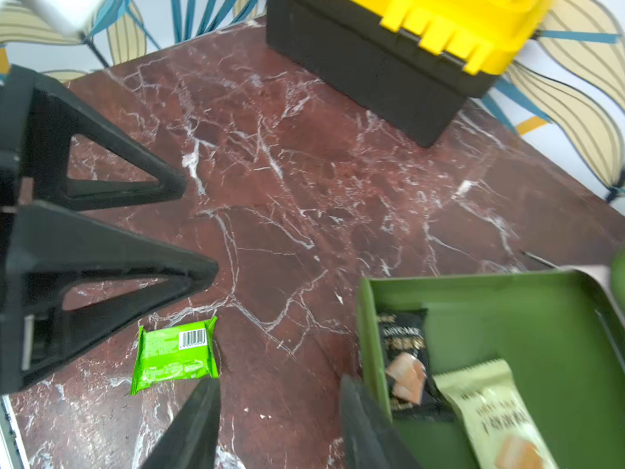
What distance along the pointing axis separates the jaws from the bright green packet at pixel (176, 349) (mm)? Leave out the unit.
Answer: 133
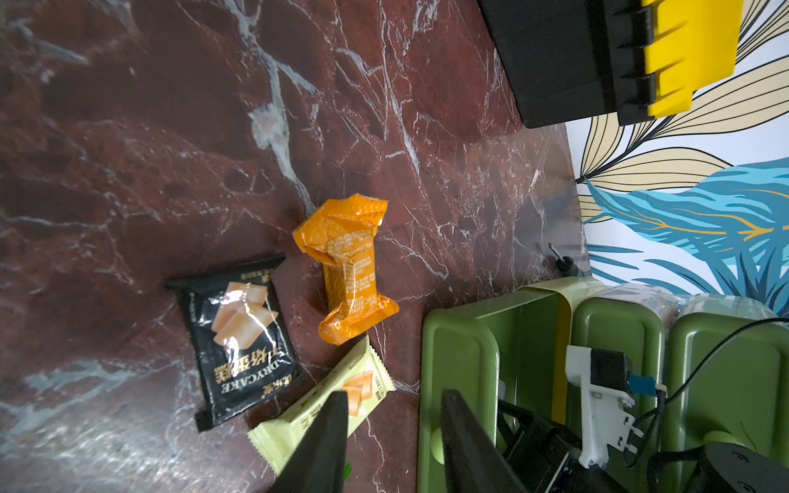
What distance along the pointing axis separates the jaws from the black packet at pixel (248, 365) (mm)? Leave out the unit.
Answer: 38
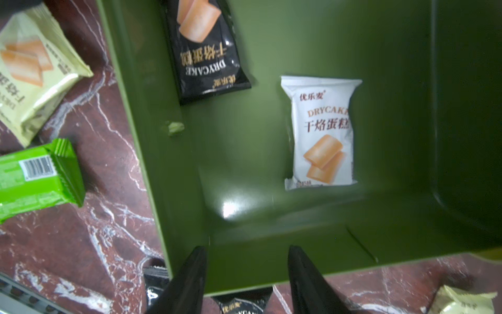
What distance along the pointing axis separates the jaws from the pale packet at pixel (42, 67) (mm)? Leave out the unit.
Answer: 67
